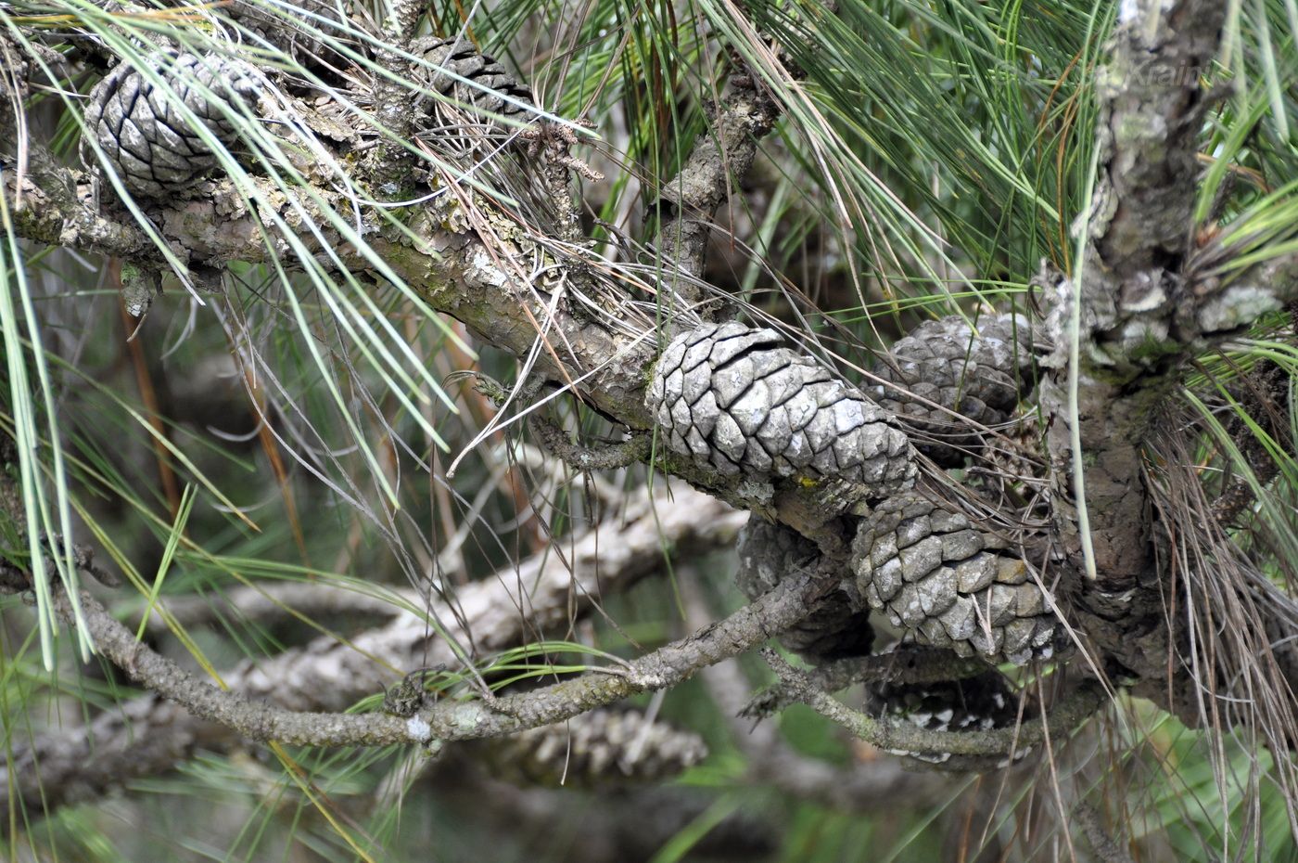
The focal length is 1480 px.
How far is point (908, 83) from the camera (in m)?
0.521
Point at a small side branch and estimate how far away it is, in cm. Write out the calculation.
Pixel: (444, 714)
Endpoints: (112, 662), (808, 610)
Apparent size = √((808 − 112)² + (662 − 610)²) = 698 px
Actual size ≈ 26.6 cm
Depth = focal length × actual size ÷ apparent size = 1480 × 26.6 ÷ 698 = 56.4 cm
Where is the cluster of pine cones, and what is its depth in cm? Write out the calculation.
Pixel: (896, 525)
Endpoints: (732, 323), (1016, 720)
Apparent size = √((1016 − 732)² + (720 − 323)²) = 488 px
Actual size ≈ 16.2 cm
Depth = focal length × actual size ÷ apparent size = 1480 × 16.2 ÷ 488 = 49.1 cm
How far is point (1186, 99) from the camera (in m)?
0.361
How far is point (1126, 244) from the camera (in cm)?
38.1
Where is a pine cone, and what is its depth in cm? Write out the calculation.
Pixel: (771, 411)
Endpoints: (655, 369), (914, 466)
Apparent size = √((914 − 655)² + (466 − 369)²) = 277 px
Actual size ≈ 8.8 cm
Depth = focal length × actual size ÷ apparent size = 1480 × 8.8 ÷ 277 = 47.0 cm
